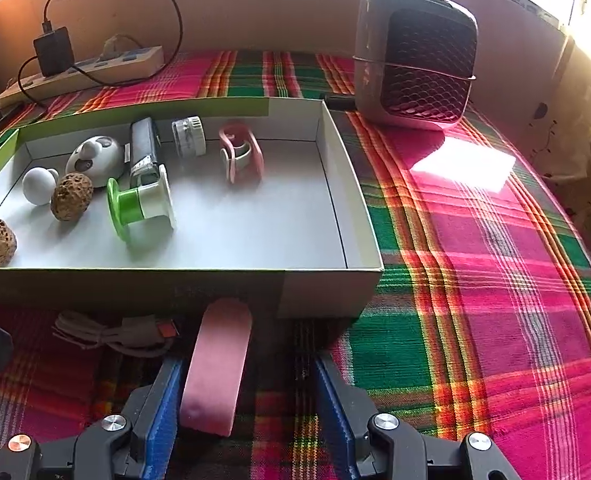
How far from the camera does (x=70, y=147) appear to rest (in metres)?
0.205

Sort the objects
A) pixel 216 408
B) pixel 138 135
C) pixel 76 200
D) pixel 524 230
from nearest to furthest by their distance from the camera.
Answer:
pixel 216 408 → pixel 76 200 → pixel 138 135 → pixel 524 230

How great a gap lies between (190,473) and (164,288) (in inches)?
2.74

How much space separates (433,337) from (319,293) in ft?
0.209

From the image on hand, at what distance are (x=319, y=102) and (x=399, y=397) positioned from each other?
18.4cm

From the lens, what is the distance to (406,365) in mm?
129

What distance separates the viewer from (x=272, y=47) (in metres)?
0.436

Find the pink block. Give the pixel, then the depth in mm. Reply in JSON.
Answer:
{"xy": [216, 373], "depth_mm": 95}

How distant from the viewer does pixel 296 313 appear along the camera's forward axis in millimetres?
133

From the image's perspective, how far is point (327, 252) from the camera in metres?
0.165

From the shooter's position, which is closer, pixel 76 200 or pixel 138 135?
pixel 76 200

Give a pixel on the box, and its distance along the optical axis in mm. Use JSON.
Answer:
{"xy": [152, 288], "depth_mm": 112}

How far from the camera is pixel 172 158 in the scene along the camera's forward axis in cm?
20.7

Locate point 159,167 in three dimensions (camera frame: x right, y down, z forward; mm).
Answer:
(-66, -38, 150)

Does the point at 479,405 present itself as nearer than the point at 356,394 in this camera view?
No

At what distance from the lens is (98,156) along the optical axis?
178mm

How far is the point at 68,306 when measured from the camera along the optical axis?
0.386ft

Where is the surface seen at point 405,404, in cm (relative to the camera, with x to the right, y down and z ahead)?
(4.7, 6.5, 11.6)

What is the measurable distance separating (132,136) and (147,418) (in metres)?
0.173
